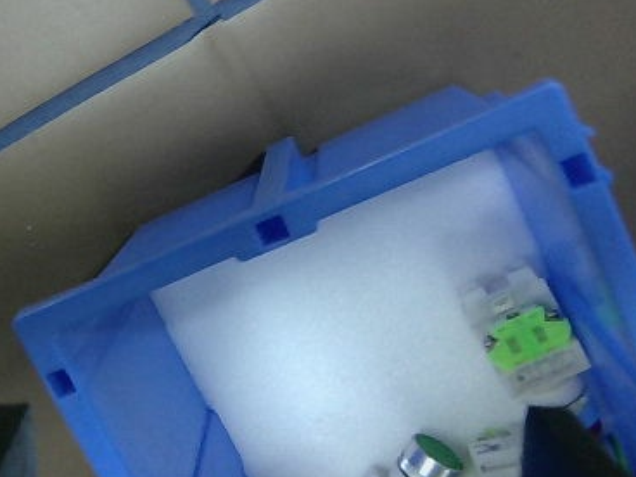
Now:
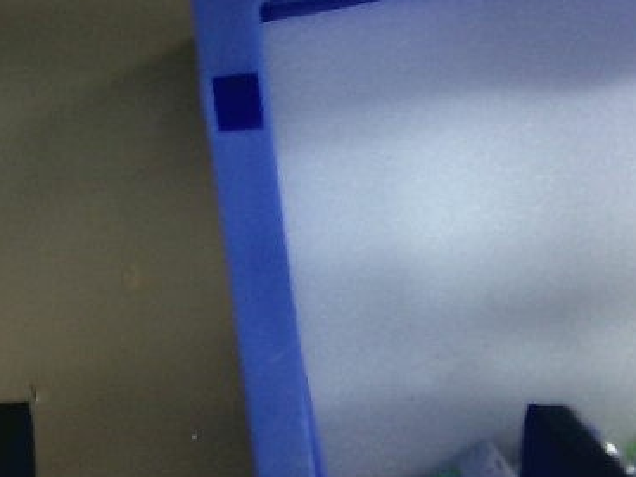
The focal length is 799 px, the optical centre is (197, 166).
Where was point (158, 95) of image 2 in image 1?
hidden
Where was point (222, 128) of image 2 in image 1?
[59, 396]
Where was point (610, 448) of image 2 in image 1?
[453, 452]
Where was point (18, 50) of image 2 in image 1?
[10, 295]
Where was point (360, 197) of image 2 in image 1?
[235, 335]
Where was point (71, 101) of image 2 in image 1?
hidden
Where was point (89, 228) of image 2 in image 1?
hidden
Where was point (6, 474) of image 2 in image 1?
on the gripper
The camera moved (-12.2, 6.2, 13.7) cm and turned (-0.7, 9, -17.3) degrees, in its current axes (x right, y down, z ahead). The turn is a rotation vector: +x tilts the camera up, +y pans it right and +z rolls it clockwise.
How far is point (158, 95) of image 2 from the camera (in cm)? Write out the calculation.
In image 1: hidden, so can't triangulate
Depth by eye: about 27.9 cm
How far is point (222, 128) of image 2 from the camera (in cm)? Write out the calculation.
In image 1: (59, 396)
Lens distortion: small
Corrected for the turn = (59, 396) rotated by (0.7, -9, 17.3) degrees = (-137, 323)
Parallax in x = -137 - 222 = -359 px
Pixels from centre = -137 - 197 = -334 px
Depth = (focal length * move right - pixels from centre * move ahead) / parallax = (799 * (-12.2) - (-334) * 13.7) / (-359) = (-9747.8 - (-4575.8)) / (-359) = -5172 / (-359) = 14.4 cm
